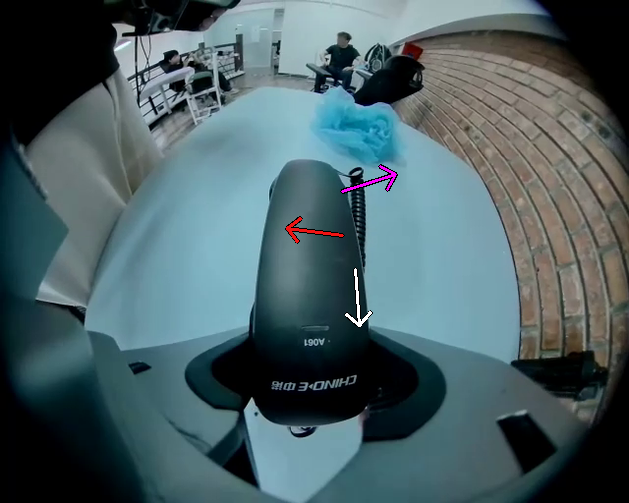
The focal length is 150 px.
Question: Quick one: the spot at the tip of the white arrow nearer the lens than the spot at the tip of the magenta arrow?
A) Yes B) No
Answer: A)

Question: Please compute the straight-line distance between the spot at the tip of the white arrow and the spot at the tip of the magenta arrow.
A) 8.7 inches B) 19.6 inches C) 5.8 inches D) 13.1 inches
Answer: A)

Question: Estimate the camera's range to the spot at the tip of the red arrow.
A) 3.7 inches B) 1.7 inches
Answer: A)

